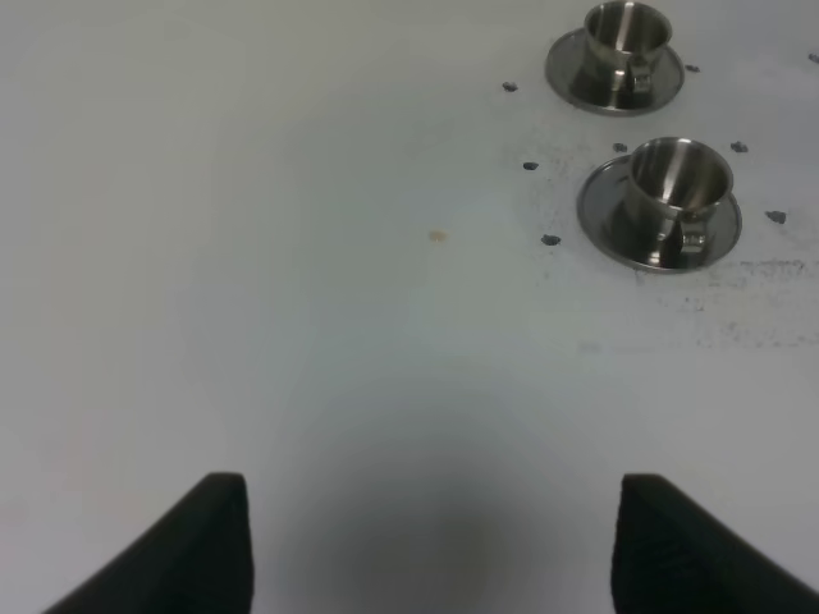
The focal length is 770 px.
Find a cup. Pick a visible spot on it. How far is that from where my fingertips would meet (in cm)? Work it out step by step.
Where the fingertips would meet: pixel (437, 501), depth ≈ 12.4 cm
Cup: pixel (627, 32), depth ≈ 53.6 cm
Forward = object depth - fingertip depth = 53.6 - 12.4 = 41.2 cm
Right of the fingertips ≈ 14.1 cm
Down from the fingertips ≈ -22.1 cm
Straight-line distance = sqrt(forward^2 + right^2 + down^2) = sqrt(41.2^2 + 14.1^2 + (-22.1)^2) = 48.8 cm
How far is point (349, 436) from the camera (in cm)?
39.6
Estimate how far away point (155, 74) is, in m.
0.550
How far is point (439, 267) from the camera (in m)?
0.457
